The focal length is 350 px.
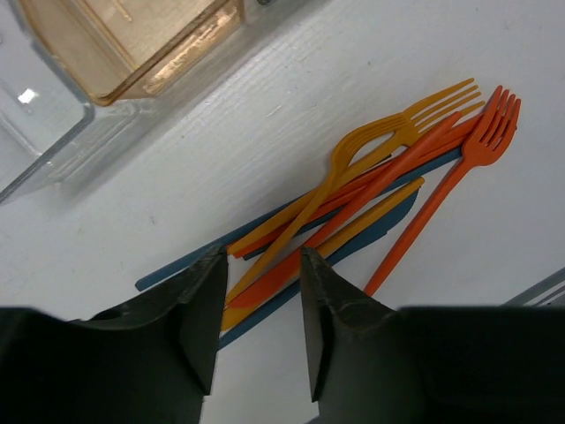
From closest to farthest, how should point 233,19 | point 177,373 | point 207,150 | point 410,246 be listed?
point 177,373, point 233,19, point 207,150, point 410,246

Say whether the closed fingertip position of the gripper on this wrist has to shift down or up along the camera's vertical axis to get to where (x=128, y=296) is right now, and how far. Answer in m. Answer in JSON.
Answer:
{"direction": "down", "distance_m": 0.040}

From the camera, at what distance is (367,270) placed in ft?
0.784

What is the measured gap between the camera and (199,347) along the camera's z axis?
0.097 meters

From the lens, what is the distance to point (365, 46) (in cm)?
19.6

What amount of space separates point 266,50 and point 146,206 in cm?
11.9

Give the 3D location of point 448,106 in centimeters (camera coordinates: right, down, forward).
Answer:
(10.4, -6.5, 20.6)

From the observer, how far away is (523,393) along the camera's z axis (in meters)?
0.030

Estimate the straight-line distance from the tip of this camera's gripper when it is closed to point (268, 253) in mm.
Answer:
75

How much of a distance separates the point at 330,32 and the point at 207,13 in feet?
0.286

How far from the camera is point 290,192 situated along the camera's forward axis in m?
0.220

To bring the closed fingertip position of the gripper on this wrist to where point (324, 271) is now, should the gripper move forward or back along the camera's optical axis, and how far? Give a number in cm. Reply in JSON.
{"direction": "back", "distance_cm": 3.9}

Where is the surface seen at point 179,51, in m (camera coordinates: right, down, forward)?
(-0.042, -0.072, 0.152)

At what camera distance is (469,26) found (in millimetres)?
194

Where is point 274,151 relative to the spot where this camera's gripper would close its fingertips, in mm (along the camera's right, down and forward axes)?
(4, -56, 63)

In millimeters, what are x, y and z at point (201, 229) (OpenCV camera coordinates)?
(-48, 9, 227)

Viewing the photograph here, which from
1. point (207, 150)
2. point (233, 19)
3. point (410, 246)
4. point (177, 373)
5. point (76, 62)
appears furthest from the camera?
point (410, 246)

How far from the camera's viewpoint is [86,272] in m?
0.234

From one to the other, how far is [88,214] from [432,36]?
234mm

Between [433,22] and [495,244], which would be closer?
[433,22]

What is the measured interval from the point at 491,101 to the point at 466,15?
5.1 centimetres

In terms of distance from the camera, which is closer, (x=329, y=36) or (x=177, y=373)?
(x=177, y=373)

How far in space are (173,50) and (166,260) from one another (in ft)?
0.452

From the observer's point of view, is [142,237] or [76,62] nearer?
[76,62]

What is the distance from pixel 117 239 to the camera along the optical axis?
22.8cm

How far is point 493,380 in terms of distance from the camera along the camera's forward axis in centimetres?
3.0

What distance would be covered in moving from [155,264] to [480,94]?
0.758ft
